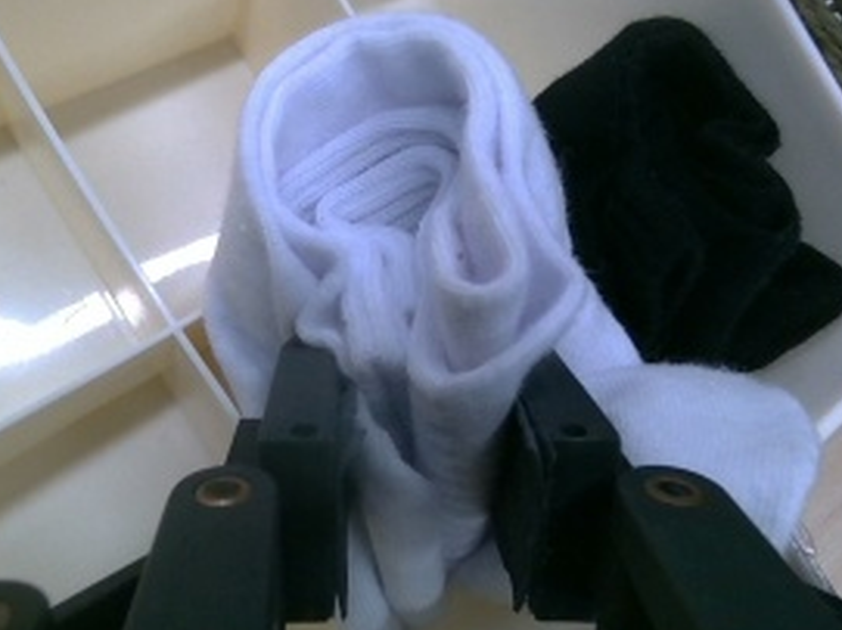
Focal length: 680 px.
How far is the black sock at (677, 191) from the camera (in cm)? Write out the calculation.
Real size ≈ 6.6 cm
Edge pixels: (607, 45), (760, 364)
Apparent size = √((760 - 607)² + (364 - 45)²) = 354 px
Depth = focal length · real size / apparent size = 680 · 6.6 / 354 = 12.7 cm
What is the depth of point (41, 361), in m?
0.140
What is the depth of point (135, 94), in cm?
15.5
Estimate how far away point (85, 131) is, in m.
0.150
